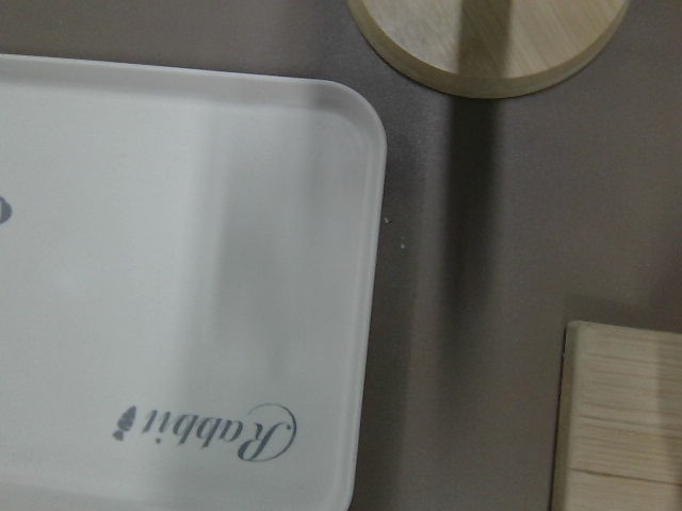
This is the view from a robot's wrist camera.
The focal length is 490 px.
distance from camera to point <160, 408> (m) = 0.24
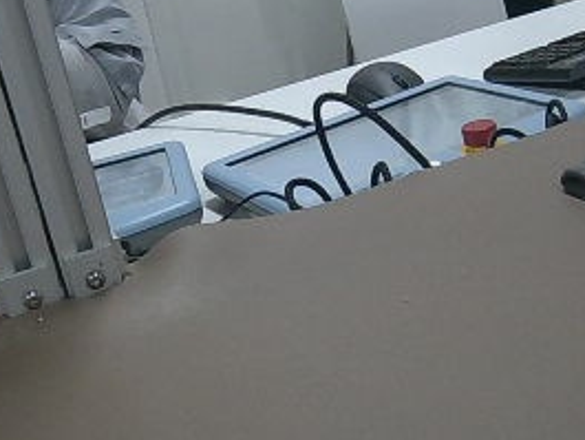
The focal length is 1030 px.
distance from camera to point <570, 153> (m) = 0.60
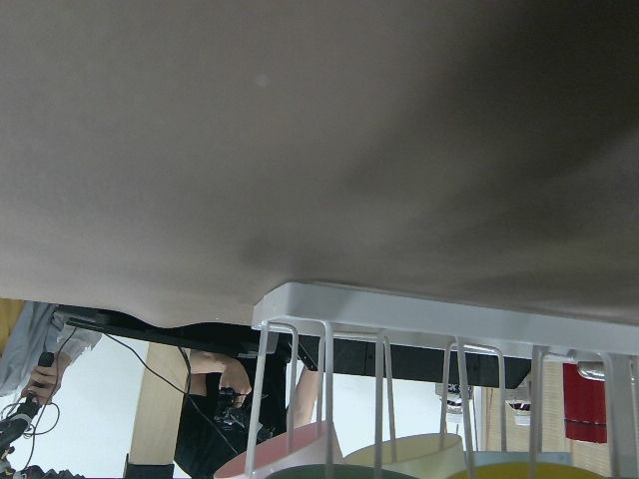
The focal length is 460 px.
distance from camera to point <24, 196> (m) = 0.11
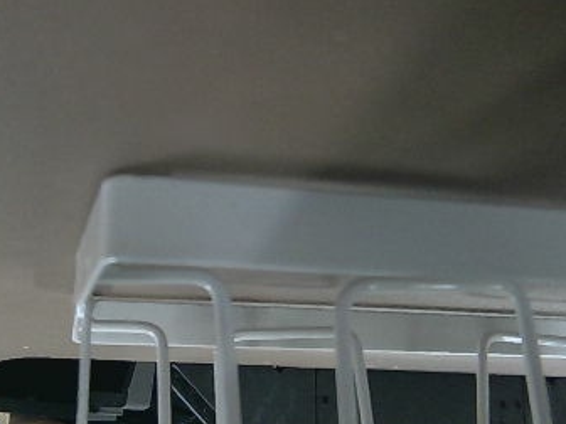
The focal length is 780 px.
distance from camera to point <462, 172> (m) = 0.13
